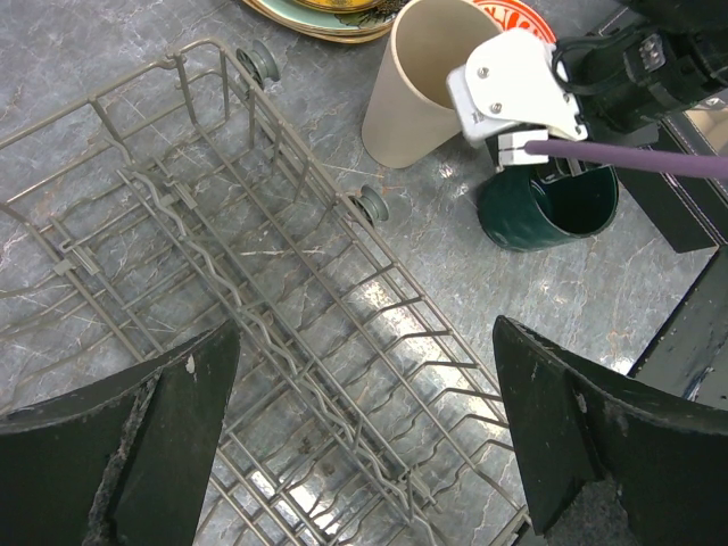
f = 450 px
Q1. In the direction the fingers point, how far is the dish rack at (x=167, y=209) ahead of the jaws?
Options: 26.1 cm | 15.9 cm
A1. 15.9 cm

Q2. In 3D, how far are the fingertips from the dark green mug?
Options: 14.4 cm | 25.2 cm | 44.0 cm | 76.9 cm
A2. 25.2 cm

Q3. The dish rack, relative to the gripper: left side or right side?
Options: right | left
A3. left

Q4. How far left or right of the fingertips is the beige cup?
Options: right by 3.0 cm | left by 3.0 cm
A4. right by 3.0 cm

